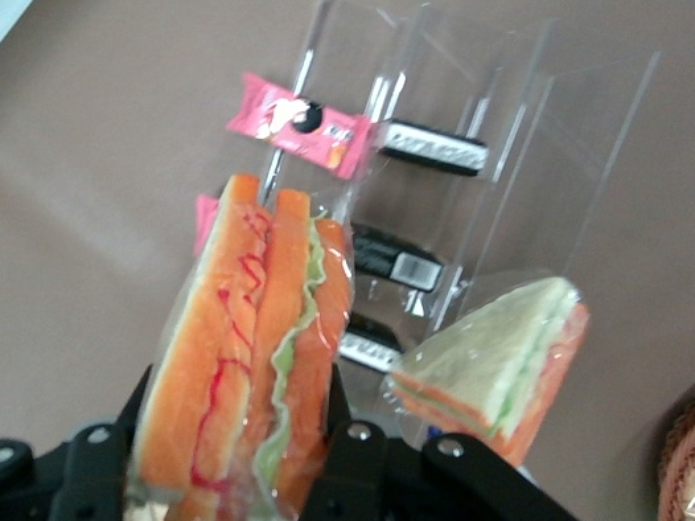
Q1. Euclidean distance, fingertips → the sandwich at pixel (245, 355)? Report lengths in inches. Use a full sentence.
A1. Right now, the sandwich at pixel (245, 355) is 1.2 inches from the gripper tips.

